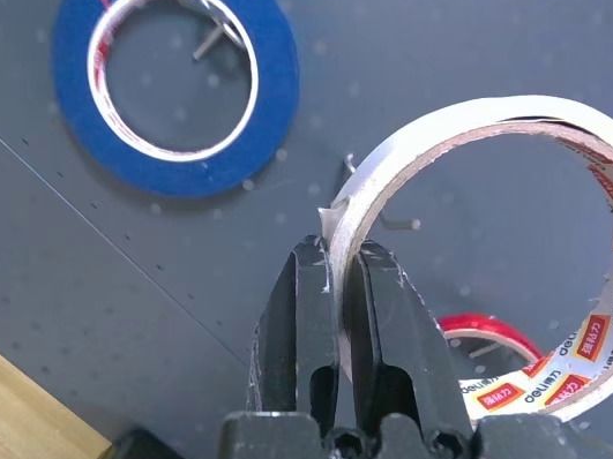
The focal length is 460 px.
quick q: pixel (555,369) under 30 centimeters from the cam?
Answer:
yes
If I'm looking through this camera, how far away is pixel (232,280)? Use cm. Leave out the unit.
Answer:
26.4
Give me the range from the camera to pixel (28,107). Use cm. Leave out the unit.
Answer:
23.9
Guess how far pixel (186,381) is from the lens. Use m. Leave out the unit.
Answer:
0.295
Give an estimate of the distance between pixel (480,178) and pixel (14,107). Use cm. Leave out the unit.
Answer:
24.7
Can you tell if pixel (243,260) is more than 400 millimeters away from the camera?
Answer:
no
